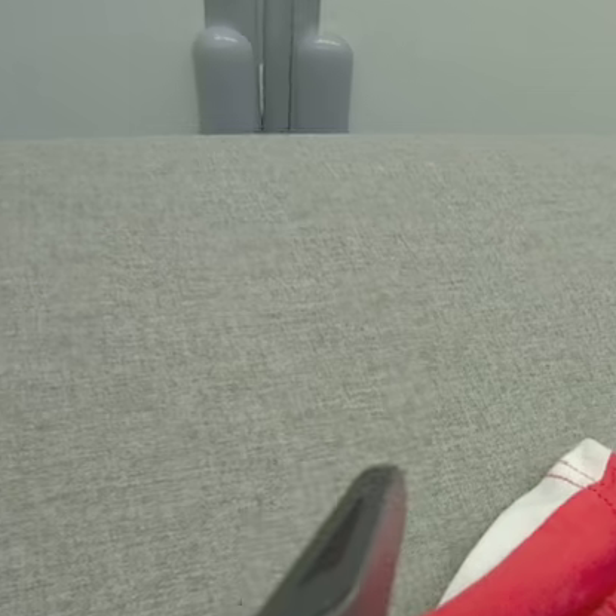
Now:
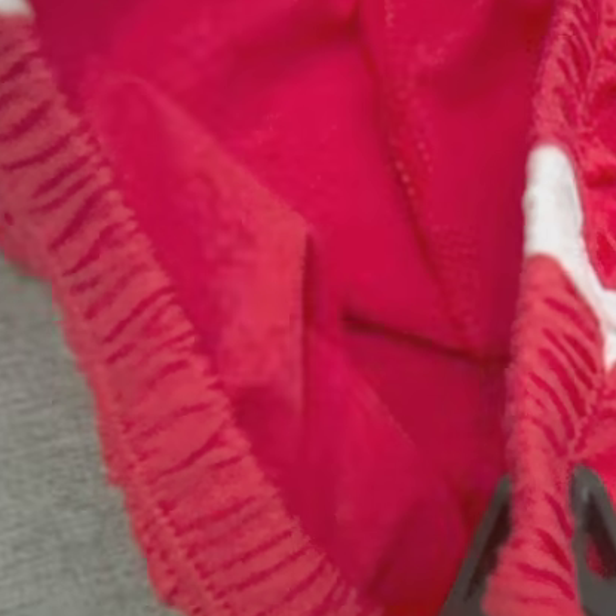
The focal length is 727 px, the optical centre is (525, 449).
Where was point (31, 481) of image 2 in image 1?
out of view
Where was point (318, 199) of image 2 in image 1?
out of view
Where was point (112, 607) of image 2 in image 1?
out of view
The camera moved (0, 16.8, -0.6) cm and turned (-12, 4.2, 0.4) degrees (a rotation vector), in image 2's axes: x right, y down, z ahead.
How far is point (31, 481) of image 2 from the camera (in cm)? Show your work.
In image 1: out of view, so can't triangulate
Estimated depth ≈ 12.2 cm
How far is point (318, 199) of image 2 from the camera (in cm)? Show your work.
In image 1: out of view, so can't triangulate
Estimated depth ≈ 15.3 cm
